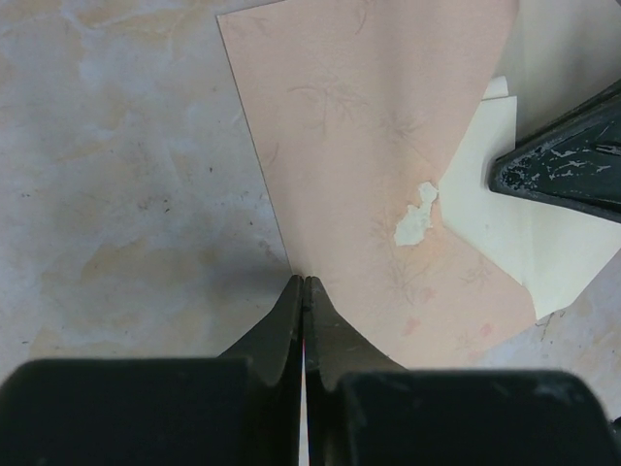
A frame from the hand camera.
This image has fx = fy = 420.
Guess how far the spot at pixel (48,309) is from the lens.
roughly 12.2 centimeters

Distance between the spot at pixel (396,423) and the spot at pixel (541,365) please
roughly 22.9 centimeters

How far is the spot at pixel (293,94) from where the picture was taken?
roughly 13.6 centimeters

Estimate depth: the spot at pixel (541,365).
roughly 22.1 centimeters

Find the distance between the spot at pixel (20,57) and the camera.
roughly 10.6 centimeters

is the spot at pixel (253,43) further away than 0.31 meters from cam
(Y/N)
N

